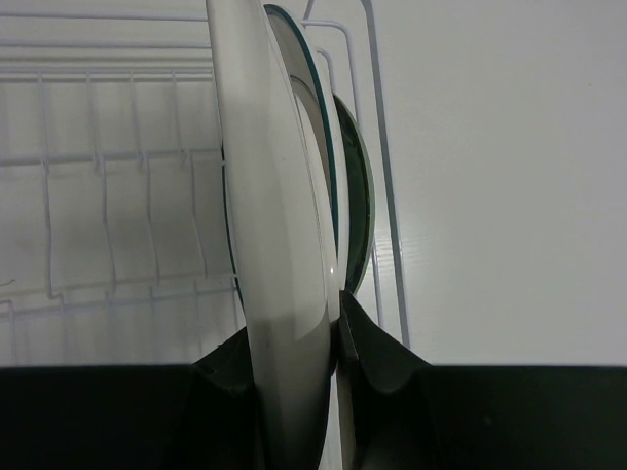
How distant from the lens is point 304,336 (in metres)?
0.089

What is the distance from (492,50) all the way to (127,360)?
442 millimetres

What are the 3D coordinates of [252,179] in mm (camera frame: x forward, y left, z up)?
(79, 12, 11)

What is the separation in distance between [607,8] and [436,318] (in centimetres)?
40.0

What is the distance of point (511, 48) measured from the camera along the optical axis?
1.349 feet

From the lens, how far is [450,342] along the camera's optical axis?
1.235ft

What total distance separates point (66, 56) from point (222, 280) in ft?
0.699

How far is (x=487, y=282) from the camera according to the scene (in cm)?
38.8

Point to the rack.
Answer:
(107, 193)

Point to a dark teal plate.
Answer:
(356, 209)

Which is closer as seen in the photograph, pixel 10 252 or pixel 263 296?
pixel 263 296

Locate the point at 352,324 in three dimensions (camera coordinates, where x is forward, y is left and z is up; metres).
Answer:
(0.104, -0.010, -0.023)

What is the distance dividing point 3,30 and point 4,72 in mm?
32

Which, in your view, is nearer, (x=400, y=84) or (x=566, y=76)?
(x=400, y=84)

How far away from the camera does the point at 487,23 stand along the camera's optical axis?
0.406m

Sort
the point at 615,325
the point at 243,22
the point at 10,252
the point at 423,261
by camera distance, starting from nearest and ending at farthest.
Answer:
the point at 243,22 → the point at 10,252 → the point at 423,261 → the point at 615,325

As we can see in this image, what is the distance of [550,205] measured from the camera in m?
0.410

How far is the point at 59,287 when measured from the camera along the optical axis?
0.306m

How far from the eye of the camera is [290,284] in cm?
8.4
